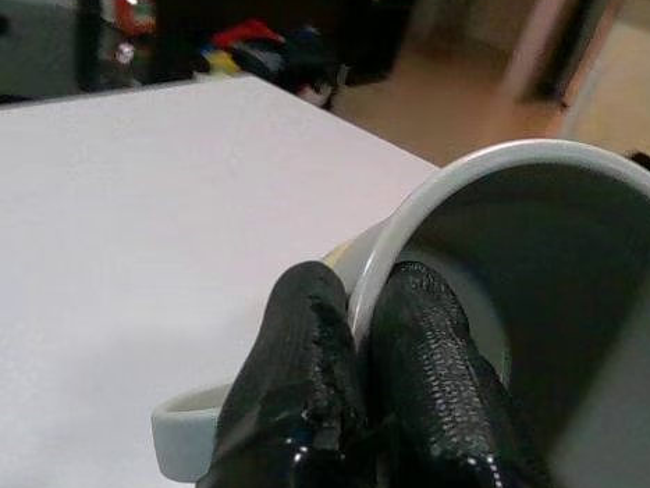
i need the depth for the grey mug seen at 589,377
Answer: Maybe 12.7 centimeters.
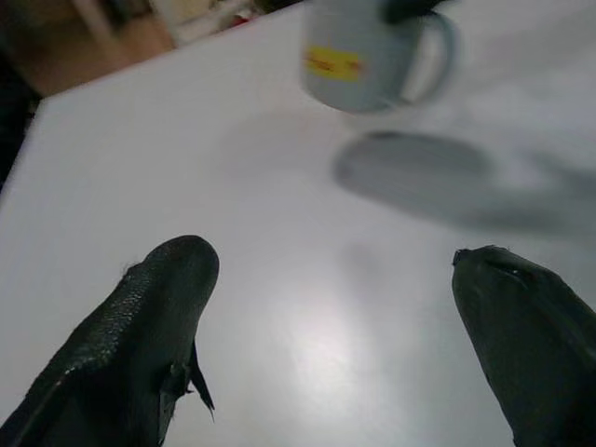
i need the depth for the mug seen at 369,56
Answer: Maybe 21.9 centimeters.
